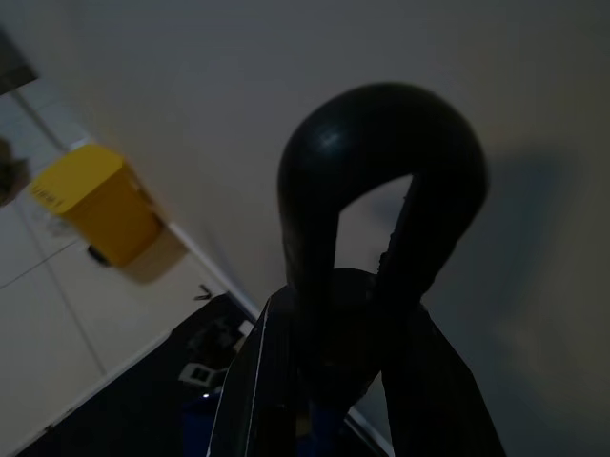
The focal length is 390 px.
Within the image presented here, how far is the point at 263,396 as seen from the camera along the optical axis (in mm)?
65

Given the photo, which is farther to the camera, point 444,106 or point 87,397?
point 87,397

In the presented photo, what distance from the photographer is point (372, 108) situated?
0.039 meters

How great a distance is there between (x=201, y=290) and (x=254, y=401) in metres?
0.967

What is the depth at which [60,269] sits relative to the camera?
1.092 metres

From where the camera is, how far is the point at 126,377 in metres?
0.875

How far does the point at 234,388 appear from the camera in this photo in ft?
0.222

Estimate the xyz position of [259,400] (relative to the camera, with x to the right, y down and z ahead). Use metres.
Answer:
(-0.008, 0.029, 0.064)

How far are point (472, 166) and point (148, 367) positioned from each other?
3.205 ft

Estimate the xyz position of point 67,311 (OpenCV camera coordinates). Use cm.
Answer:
(-62.2, 22.5, 100.3)

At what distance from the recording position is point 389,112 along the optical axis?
0.126 ft

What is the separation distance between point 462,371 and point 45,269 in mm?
1290

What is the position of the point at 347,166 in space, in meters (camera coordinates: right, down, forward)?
(0.004, -0.006, 0.041)

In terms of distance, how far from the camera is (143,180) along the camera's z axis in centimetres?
93.4

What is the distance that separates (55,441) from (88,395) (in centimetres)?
9.6

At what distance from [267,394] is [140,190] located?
1.065 m

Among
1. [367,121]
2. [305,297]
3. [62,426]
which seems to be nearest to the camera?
[367,121]

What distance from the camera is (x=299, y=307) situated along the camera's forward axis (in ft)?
0.221

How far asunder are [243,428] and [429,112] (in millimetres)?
54

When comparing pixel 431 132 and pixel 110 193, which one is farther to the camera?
pixel 110 193

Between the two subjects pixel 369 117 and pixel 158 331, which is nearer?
pixel 369 117

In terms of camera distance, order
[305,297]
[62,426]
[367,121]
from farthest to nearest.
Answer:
[62,426] → [305,297] → [367,121]

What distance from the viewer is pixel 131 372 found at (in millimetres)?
879
